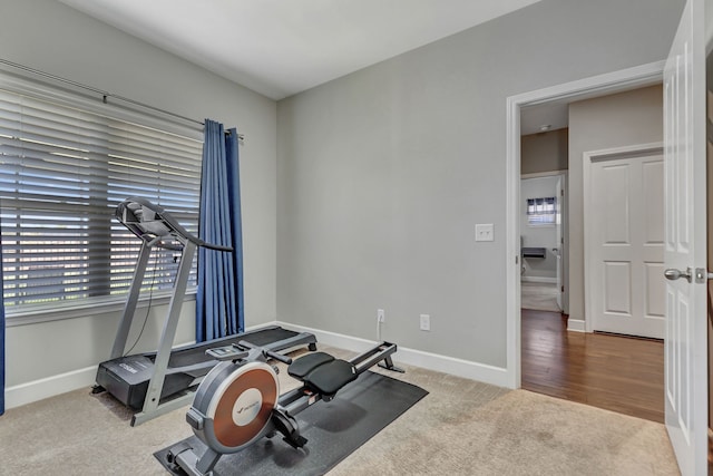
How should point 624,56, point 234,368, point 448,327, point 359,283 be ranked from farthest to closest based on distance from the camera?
point 359,283, point 448,327, point 624,56, point 234,368

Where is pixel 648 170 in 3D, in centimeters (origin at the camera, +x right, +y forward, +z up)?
(313, 367, 73)

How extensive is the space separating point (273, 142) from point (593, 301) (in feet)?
13.3

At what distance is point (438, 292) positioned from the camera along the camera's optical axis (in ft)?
8.91

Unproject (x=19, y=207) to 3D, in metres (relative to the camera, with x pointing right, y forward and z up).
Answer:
(-2.11, 2.14, 0.19)

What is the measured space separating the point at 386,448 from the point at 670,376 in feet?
4.85

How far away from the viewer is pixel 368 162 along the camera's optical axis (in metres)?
3.12

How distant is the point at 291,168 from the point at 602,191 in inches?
139

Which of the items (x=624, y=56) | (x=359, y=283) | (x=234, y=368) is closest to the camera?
(x=234, y=368)

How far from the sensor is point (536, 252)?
327 inches

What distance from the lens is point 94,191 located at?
246 centimetres

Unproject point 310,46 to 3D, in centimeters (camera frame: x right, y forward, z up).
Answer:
(-38, 279, 156)

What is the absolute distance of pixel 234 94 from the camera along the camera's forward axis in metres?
3.39

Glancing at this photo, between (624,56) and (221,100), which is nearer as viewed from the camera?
(624,56)

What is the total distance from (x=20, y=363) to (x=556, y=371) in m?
3.73

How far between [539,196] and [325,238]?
22.5 ft

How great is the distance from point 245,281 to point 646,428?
10.6 feet

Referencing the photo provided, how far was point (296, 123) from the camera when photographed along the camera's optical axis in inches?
144

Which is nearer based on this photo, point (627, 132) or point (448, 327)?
point (448, 327)

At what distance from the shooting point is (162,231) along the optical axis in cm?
217

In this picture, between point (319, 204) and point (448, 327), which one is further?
point (319, 204)

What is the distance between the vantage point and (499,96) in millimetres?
2438

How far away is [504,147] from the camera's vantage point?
241 cm
